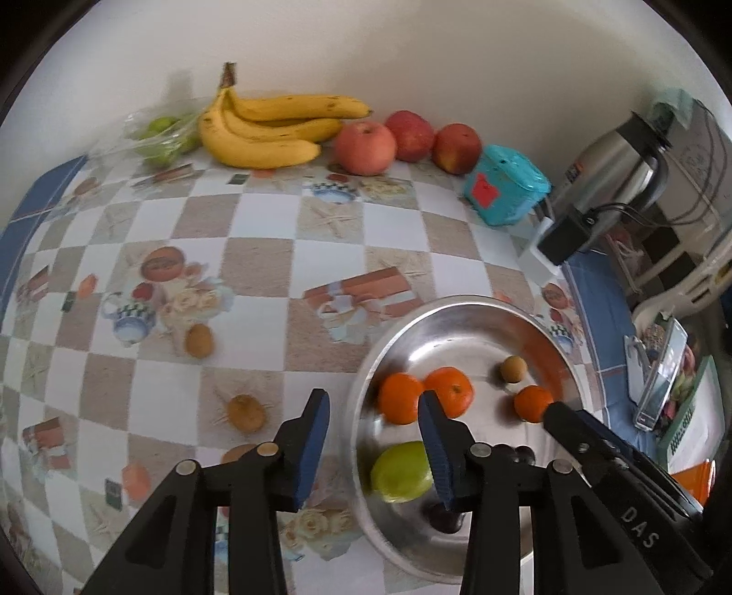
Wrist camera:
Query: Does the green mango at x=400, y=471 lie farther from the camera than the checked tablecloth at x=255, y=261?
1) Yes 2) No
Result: 2
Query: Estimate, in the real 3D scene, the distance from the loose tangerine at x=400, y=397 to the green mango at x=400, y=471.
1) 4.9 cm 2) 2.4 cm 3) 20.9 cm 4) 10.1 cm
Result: 1
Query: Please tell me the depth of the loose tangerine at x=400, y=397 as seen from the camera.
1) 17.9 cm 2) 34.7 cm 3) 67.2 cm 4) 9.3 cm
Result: 1
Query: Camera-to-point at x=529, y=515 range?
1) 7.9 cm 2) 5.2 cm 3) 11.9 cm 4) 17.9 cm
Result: 4
